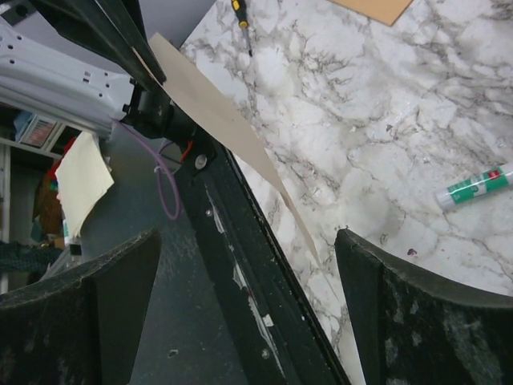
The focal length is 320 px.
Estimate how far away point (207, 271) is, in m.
0.522
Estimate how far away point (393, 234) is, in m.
0.358
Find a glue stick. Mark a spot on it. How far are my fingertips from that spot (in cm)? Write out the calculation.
Where the fingertips would meet: pixel (246, 236), depth ≈ 14.9 cm
Glue stick: pixel (495, 178), depth ≈ 29.3 cm
Ahead = object depth - fingertip depth = 29.3 - 14.9 = 14.4 cm
Right of the fingertips ≈ 23.0 cm
Down from the fingertips ≈ -3.5 cm
Straight-line distance = sqrt(ahead^2 + right^2 + down^2) = sqrt(14.4^2 + 23.0^2 + (-3.5)^2) = 27.4 cm
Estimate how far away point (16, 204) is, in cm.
256.1
